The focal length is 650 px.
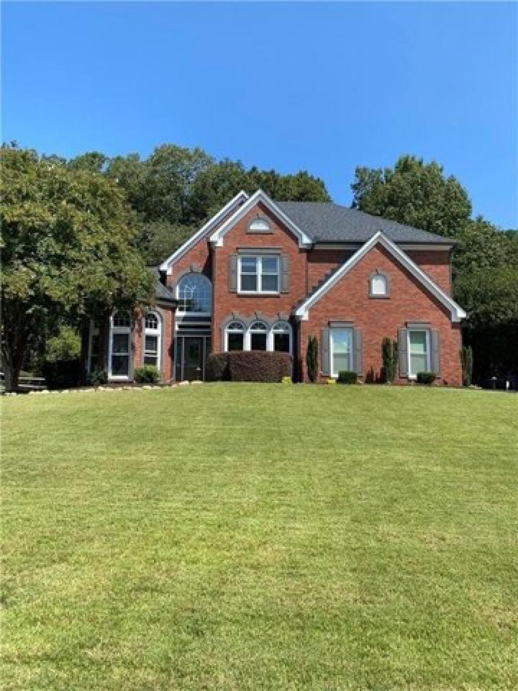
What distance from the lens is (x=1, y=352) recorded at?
990 inches

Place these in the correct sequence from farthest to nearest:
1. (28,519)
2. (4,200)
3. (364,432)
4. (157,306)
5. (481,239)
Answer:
(481,239) > (157,306) > (4,200) > (364,432) > (28,519)

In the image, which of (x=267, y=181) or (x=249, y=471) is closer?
(x=249, y=471)

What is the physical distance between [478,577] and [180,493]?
369 cm

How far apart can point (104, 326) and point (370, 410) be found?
47.4 feet

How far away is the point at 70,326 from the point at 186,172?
31256mm

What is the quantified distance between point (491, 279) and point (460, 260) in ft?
33.2

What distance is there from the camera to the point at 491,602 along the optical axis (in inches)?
201

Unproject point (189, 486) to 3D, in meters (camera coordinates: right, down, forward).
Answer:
(-0.89, 1.80, 8.29)

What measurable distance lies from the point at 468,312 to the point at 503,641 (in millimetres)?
34832

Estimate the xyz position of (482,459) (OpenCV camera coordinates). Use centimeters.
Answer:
(369, 187, 1063)

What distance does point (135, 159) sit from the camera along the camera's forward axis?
203 ft

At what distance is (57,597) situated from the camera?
4.96 metres

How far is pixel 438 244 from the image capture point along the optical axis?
29656 mm

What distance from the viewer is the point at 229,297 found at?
28688 millimetres

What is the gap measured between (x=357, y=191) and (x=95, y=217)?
131 ft

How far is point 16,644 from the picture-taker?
4258 millimetres

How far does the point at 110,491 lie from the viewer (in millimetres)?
7988

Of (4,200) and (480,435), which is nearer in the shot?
(480,435)

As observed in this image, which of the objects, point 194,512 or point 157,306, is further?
point 157,306

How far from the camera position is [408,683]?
3.91 m

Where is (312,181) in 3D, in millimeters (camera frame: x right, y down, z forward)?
(4699, -14361, 56438)

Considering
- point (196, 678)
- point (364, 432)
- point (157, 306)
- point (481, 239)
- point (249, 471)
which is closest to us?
point (196, 678)
